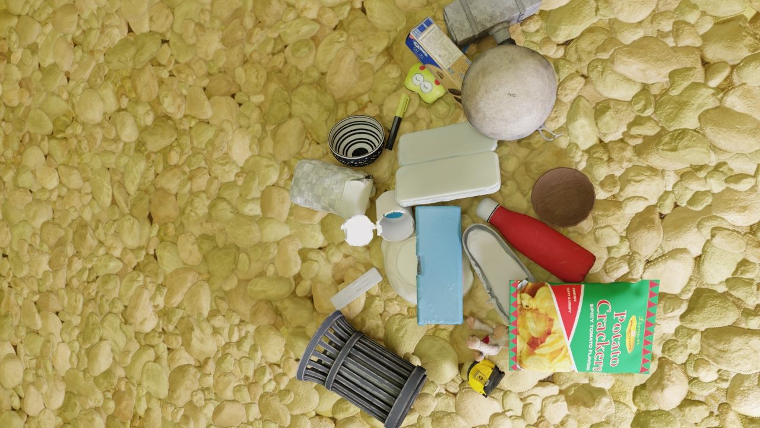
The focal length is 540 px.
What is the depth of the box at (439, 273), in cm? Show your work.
Endpoints: (439, 206), (441, 324)
Real span: about 23.3 cm
Span in pixels = sqrt((441 - 439)^2 + (324 - 206)^2) = 118 px
Depth = focal length * real span / span in pixels = 540 * 23.3 / 118 = 106.6 cm
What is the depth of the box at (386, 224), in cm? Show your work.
Endpoints: (355, 246), (408, 207)
Real span: about 13.5 cm
Span in pixels = sqrt((408 - 355)^2 + (246 - 207)^2) = 66 px
Depth = focal length * real span / span in pixels = 540 * 13.5 / 66 = 110.5 cm
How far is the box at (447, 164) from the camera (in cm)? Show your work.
Endpoints: (396, 172), (500, 172)
Real span: about 20.7 cm
Span in pixels = 500 - 396 = 104 px
Depth = focal length * real span / span in pixels = 540 * 20.7 / 104 = 107.5 cm
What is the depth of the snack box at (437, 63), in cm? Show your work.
Endpoints: (407, 35), (460, 95)
Real span: about 15.8 cm
Span in pixels = sqrt((460 - 407)^2 + (95 - 35)^2) = 80 px
Depth = focal length * real span / span in pixels = 540 * 15.8 / 80 = 106.7 cm
